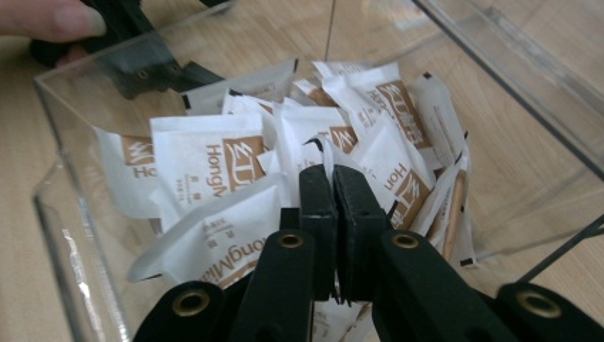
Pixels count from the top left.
- Determine whether the box wall near (70, 235) is positioned farther from the camera than the sachets near (214, 161).
- No
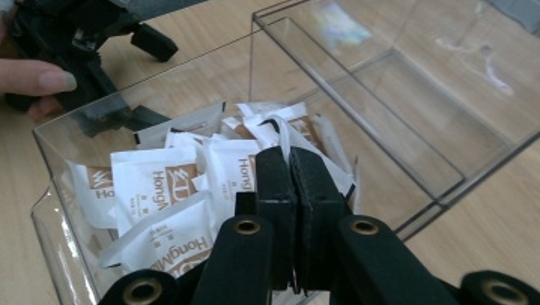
- Determine whether the sachets near (164, 191) is positioned farther from the camera than the spot at (253, 134).
- No
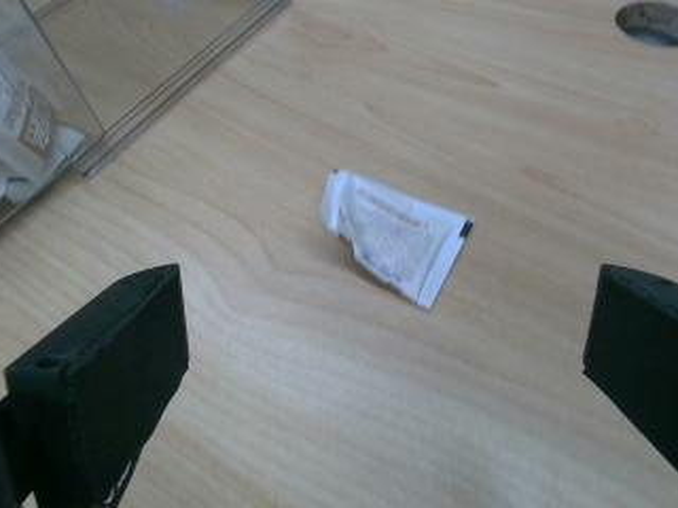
- Determine whether the spot at (77, 346) is positioned farther from the camera than the small white sachet near (390, 233).
- No
